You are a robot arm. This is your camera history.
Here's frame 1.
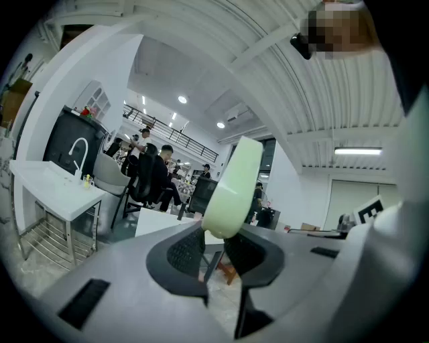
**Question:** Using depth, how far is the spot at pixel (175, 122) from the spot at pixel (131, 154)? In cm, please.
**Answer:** 563cm

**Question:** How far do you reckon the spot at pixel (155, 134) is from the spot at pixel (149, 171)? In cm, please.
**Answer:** 545cm

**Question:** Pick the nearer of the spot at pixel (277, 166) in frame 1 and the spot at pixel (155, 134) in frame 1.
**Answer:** the spot at pixel (277, 166) in frame 1

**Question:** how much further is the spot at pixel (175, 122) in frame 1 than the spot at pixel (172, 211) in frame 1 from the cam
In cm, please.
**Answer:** 432cm

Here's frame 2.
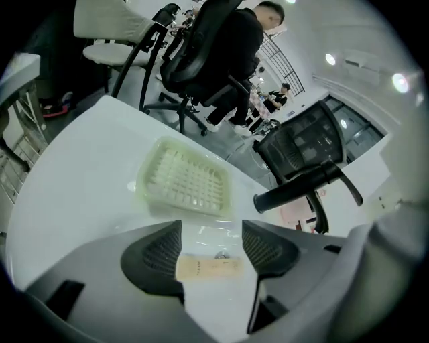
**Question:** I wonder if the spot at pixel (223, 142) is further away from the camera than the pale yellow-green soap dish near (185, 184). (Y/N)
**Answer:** Y

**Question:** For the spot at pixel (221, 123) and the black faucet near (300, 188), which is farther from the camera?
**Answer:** the spot at pixel (221, 123)

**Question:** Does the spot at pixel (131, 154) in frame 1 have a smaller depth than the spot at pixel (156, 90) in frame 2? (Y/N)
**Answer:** N

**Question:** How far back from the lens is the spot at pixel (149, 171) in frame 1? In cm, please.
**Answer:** 123cm

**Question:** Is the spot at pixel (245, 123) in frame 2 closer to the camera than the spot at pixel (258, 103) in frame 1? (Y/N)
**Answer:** Y

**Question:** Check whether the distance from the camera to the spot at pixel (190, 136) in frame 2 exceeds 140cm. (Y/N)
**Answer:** N

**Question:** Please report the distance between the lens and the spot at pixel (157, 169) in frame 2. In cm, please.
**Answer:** 11cm

